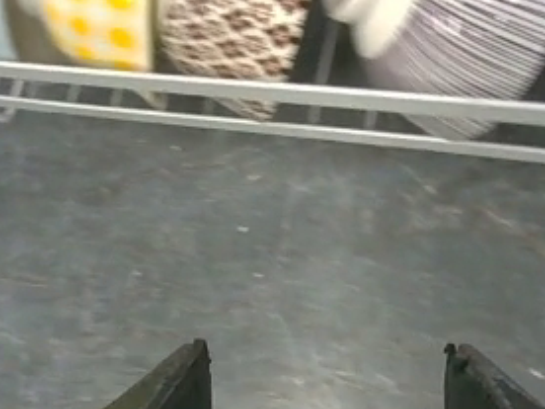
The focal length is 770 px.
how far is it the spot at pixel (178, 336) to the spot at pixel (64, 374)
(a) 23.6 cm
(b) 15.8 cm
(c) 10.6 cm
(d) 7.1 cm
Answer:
d
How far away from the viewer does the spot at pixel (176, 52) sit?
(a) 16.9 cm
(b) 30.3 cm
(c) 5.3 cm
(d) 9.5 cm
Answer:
b
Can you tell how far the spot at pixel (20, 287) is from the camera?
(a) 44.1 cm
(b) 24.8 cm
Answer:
a
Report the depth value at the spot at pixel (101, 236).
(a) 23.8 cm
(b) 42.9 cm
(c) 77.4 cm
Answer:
b
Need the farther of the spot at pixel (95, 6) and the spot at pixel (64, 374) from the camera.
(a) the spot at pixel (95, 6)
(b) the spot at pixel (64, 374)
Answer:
b
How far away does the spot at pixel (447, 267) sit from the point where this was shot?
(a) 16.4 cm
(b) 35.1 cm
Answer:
b
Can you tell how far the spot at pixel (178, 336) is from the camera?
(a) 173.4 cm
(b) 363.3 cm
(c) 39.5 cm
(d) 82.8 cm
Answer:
c
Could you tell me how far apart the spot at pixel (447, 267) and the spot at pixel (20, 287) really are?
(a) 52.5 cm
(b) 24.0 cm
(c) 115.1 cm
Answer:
b
